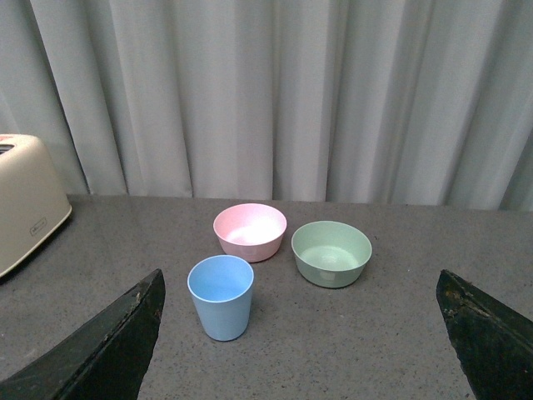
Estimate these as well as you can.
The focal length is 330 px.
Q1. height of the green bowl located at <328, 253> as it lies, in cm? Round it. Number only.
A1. 4

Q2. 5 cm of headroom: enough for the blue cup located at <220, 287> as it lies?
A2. no

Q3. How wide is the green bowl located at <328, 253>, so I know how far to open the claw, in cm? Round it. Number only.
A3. 11

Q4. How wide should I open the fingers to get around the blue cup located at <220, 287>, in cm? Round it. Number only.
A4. 7

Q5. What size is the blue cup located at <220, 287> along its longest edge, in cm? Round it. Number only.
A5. 10

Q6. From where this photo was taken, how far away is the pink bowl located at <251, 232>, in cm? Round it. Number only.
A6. 59

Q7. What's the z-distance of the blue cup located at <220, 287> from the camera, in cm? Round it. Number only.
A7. 43

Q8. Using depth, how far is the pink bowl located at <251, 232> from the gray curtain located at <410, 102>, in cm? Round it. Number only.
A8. 39

